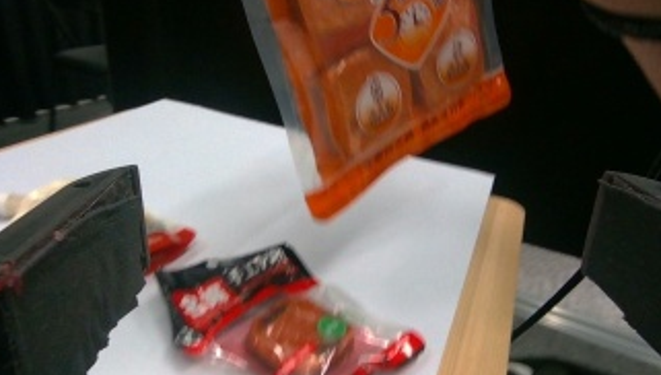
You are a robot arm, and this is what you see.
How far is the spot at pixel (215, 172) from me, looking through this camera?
49.0 centimeters
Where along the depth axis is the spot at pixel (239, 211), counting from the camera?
42.2 centimeters
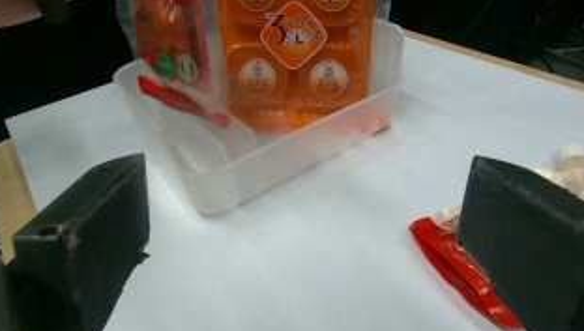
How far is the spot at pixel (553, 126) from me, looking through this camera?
39.0 centimeters
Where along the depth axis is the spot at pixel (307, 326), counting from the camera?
25.0 centimeters
